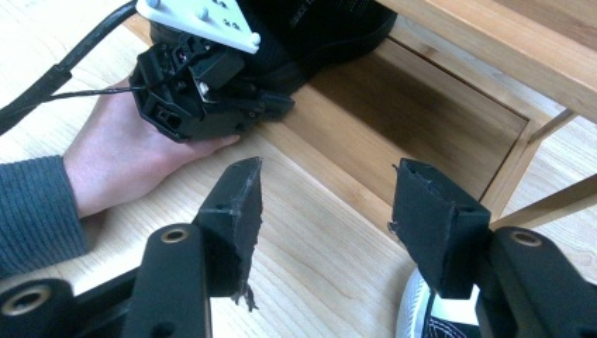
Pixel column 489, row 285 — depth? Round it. 3 inches
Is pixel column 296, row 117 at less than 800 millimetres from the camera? Yes
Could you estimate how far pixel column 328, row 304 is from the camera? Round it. 9 inches
